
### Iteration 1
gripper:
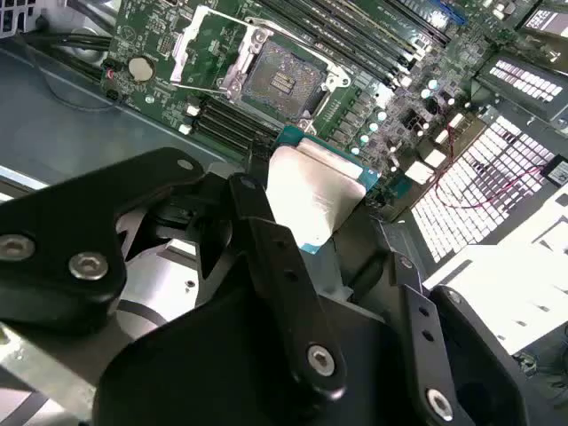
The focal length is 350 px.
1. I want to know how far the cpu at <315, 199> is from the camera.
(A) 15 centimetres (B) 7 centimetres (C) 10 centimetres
A

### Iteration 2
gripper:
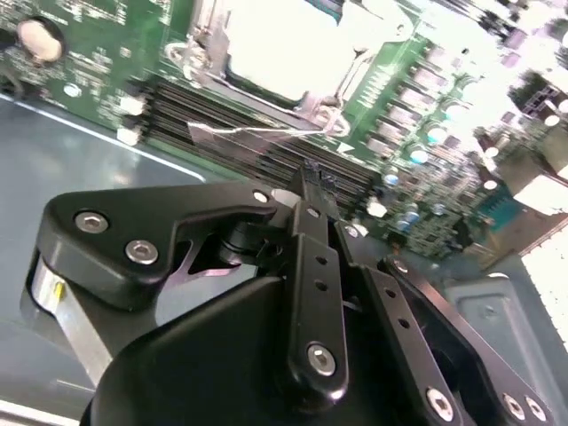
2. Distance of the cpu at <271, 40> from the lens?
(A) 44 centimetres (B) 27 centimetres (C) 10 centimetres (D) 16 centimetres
D
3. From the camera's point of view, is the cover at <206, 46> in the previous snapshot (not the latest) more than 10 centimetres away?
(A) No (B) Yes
B
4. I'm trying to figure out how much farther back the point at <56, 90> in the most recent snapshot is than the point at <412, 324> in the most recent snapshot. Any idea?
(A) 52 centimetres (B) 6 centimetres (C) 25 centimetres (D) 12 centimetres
D
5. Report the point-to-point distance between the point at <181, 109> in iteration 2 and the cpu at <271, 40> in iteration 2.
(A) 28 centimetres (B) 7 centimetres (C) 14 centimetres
B
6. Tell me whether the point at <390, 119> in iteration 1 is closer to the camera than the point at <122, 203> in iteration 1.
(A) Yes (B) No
B
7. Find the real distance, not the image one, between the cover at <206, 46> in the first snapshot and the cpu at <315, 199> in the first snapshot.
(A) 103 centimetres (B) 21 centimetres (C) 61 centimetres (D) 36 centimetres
B
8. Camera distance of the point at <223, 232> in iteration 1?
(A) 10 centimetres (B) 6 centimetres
A
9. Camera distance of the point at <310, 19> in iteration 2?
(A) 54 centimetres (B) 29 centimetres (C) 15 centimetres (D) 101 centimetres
C
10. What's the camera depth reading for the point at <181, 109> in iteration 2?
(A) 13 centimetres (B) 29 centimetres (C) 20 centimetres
C
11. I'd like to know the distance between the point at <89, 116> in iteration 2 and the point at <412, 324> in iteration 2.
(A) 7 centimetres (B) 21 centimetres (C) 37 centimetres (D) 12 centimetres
B
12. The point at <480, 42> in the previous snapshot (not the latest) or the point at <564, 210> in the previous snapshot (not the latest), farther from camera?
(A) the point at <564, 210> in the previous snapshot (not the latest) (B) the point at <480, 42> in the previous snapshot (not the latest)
B
